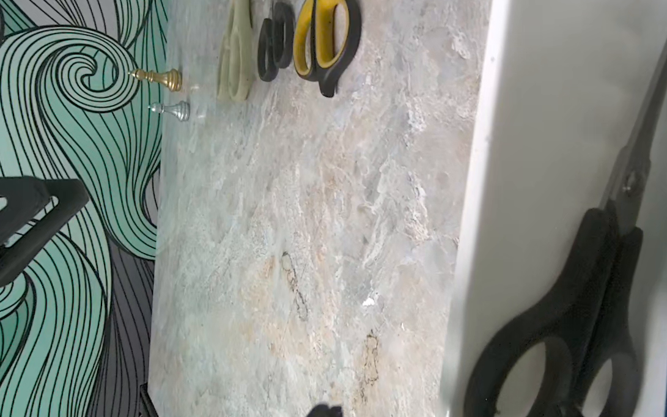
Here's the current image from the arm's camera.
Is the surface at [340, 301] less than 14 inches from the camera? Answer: Yes.
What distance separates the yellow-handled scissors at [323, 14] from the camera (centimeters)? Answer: 26.4 centimeters.
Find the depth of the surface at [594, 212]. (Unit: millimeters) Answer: 96 millimeters.
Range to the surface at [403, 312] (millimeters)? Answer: 210 millimeters.
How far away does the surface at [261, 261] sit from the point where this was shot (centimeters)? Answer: 35.9 centimeters.
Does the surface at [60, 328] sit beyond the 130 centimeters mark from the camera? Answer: No.
